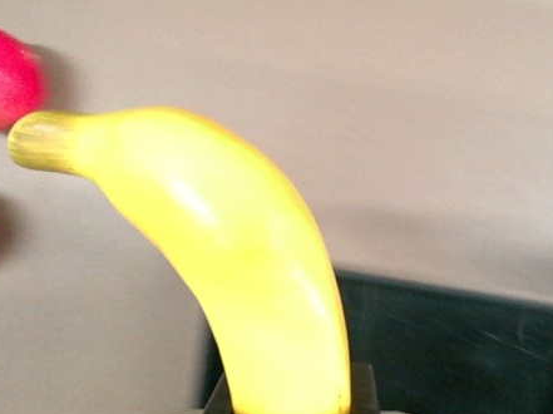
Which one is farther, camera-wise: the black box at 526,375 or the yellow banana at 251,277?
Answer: The farther one is the black box.
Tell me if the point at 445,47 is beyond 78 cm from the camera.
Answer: No.
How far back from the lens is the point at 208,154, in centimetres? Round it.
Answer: Roughly 12 cm from the viewpoint.
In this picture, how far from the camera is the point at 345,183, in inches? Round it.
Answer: I'd say 15 in.
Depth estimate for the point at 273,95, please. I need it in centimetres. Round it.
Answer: About 39 cm from the camera.
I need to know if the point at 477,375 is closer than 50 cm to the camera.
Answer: Yes.
